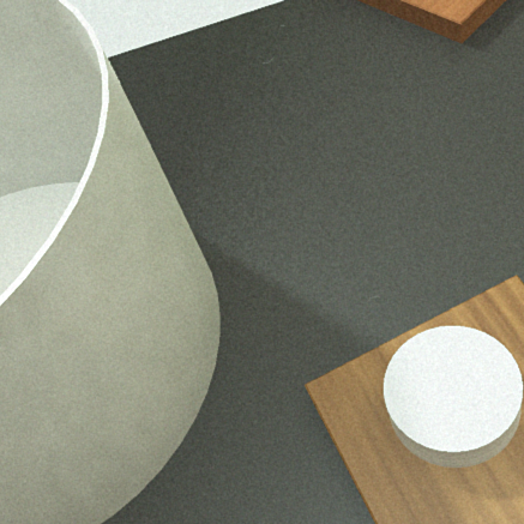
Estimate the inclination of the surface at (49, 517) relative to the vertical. Around 3 degrees.
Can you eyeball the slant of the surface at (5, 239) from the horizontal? Around 0 degrees.
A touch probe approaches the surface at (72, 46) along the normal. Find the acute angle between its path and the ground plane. Around 2 degrees.
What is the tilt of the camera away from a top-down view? Around 37 degrees.
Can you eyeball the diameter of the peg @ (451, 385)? Around 0.031 meters.
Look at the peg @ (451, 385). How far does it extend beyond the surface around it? Around 0.011 meters.
